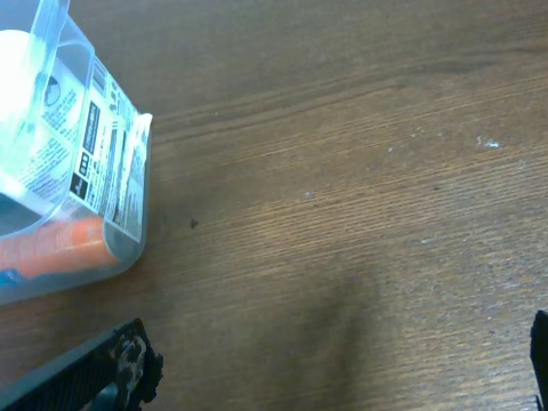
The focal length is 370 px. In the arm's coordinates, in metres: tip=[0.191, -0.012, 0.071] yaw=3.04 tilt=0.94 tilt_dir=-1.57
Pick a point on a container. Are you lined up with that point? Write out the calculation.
Container: pixel (57, 129)
Where the gripper would land, going straight down: (351, 370)
Gap right in the picture ≈ -0.111 m
Gap up in the picture ≈ 0.084 m
Picture right, in the arm's axes = (cos(yaw), sin(yaw)) = (cos(3.04), sin(3.04)) = (-0.995, 0.101)
Picture up, in the arm's axes = (-sin(yaw), cos(yaw)) = (-0.101, -0.995)
Move = gap right × picture right + gap up × picture up = -0.111 × (-0.995, 0.101) + 0.084 × (-0.101, -0.995) = (0.102, -0.095) m
New position = tip + move = (0.191, -0.012) + (0.102, -0.095) = (0.293, -0.107) m
Distance to move = √(0.102² + (-0.095)²) = 0.139 m
Lined up (within 0.02 m)? 0.139 ≥ 0.02, so no
